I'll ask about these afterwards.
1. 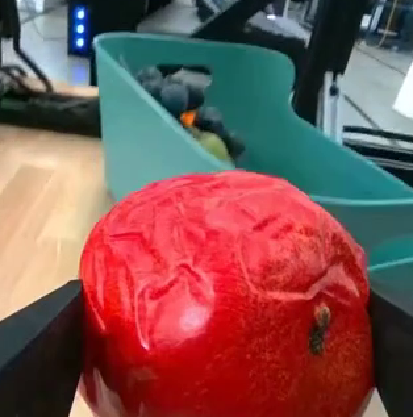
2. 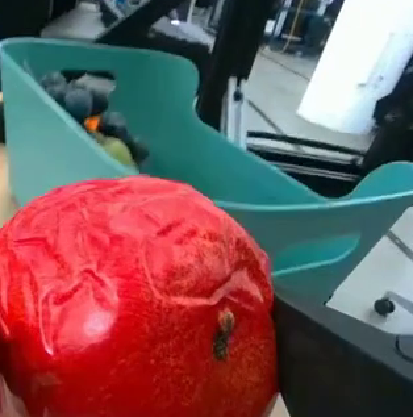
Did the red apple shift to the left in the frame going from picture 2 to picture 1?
no
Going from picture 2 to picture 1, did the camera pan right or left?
left
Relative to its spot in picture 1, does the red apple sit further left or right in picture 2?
left
